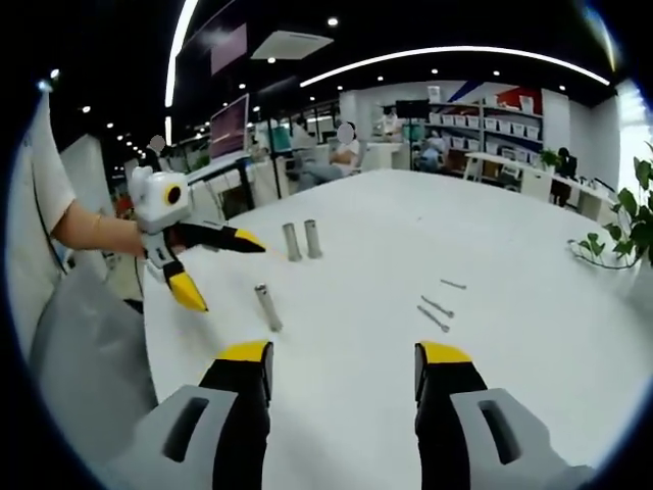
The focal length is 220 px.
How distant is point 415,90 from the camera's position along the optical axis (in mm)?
4103

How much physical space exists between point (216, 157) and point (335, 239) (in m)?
0.741

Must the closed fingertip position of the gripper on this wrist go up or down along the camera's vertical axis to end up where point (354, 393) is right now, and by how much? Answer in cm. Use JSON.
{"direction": "down", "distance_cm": 6.7}

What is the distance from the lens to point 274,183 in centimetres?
211.1

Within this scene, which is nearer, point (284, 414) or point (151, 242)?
point (284, 414)

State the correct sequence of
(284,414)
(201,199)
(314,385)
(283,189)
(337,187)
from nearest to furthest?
(284,414) → (314,385) → (337,187) → (201,199) → (283,189)

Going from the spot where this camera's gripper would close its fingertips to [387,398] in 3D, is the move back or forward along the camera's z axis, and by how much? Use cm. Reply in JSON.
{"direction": "forward", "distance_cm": 2.9}

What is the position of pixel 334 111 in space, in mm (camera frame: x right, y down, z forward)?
(-87, -3949, 5319)

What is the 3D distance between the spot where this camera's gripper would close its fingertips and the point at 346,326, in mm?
115

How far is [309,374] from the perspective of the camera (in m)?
0.185

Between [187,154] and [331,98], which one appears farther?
[331,98]

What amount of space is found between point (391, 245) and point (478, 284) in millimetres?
172

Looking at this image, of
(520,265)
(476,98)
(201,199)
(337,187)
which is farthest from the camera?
(476,98)

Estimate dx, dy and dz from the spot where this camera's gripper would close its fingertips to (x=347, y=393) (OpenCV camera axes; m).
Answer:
(0.005, 0.068, 0.039)

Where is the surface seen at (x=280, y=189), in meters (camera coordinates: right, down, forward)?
(-0.564, -0.594, 2.032)

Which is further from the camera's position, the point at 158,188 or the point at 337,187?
the point at 337,187

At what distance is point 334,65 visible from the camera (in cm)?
363.9

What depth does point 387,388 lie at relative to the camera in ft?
0.538

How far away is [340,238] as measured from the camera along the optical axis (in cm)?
43.3

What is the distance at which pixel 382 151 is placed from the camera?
10.722ft

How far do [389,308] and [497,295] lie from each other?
0.532 feet

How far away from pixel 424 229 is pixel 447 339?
283mm

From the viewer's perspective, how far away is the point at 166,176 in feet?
0.600

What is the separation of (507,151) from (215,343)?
5099 mm

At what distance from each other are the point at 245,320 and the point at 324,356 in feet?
0.392

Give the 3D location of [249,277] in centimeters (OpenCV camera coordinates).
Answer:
(-14.7, 4.6, 34.0)

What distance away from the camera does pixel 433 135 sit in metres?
4.054
